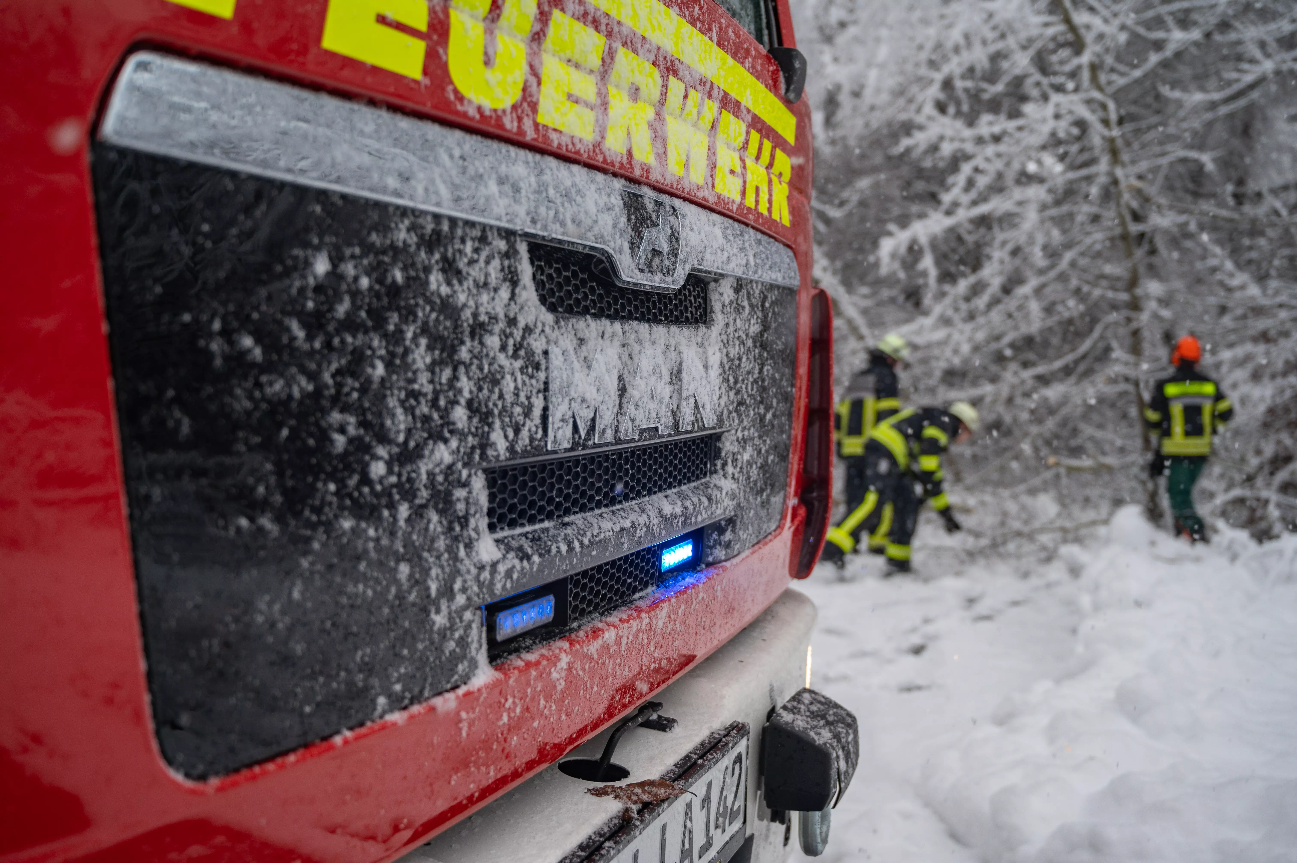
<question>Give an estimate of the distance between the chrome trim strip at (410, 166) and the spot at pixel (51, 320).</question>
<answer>0.65 meters</answer>
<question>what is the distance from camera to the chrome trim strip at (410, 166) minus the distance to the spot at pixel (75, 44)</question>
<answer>0.26 meters</answer>
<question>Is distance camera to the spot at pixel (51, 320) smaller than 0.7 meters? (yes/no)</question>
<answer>No</answer>
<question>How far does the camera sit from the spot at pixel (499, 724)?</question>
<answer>1.93 meters</answer>
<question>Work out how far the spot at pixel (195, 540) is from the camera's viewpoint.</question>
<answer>1.60 meters</answer>
